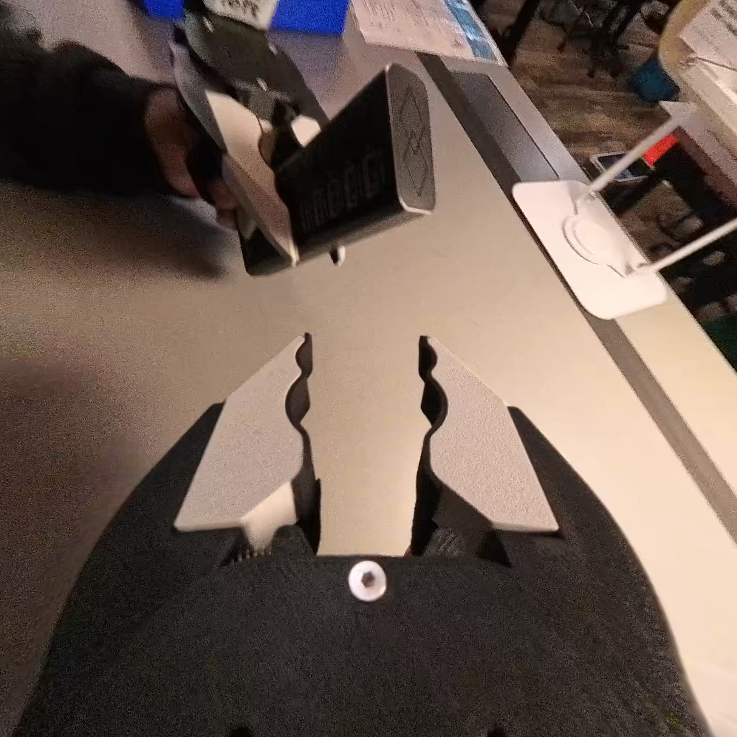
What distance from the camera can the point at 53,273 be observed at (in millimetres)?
251

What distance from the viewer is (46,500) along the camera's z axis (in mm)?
199

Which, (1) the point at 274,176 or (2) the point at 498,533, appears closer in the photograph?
(2) the point at 498,533

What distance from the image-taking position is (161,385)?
0.24 meters

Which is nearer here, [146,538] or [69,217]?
[146,538]

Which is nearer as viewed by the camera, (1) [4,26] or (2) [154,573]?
(2) [154,573]

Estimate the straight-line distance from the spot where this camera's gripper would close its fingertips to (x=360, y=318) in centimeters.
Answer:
15.6

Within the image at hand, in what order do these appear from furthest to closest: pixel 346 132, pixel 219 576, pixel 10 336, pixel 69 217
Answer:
1. pixel 69 217
2. pixel 10 336
3. pixel 346 132
4. pixel 219 576

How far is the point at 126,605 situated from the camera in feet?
0.17

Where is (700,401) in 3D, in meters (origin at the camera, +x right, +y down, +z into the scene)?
(0.405, 0.040, 0.377)

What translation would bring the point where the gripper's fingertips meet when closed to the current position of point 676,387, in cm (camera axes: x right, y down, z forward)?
(37.6, 3.7, 22.2)

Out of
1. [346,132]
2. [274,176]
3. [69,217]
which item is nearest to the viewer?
[346,132]

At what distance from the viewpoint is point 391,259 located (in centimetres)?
34.3

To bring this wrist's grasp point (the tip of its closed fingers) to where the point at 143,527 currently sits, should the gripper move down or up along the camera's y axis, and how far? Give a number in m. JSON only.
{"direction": "down", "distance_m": 0.045}

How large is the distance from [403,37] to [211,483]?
0.74 m

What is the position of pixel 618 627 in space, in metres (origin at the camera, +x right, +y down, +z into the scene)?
(0.040, 0.042, 0.050)

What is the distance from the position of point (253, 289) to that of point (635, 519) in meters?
0.42

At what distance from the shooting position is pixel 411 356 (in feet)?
1.00

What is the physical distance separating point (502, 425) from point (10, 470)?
29.6 cm

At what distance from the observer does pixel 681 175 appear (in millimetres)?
1235

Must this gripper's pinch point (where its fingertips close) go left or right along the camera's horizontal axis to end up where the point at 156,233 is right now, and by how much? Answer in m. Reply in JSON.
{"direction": "left", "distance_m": 0.195}

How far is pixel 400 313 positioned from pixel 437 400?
0.23 meters

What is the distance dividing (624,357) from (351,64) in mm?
561

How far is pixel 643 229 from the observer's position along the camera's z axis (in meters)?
2.15

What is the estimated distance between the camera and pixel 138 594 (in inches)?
2.04

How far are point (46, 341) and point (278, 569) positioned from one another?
0.29 metres

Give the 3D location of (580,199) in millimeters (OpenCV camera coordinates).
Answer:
(312, -249, 455)
